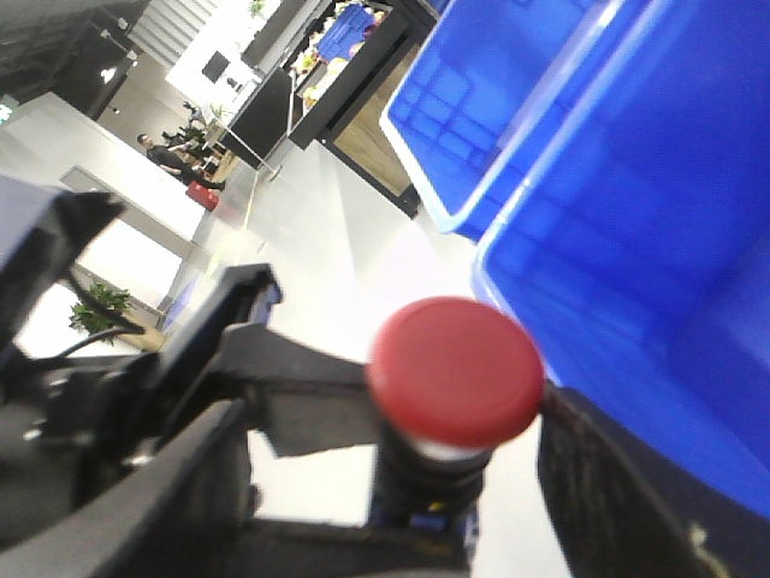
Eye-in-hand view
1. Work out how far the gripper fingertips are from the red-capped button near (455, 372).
0.7 inches
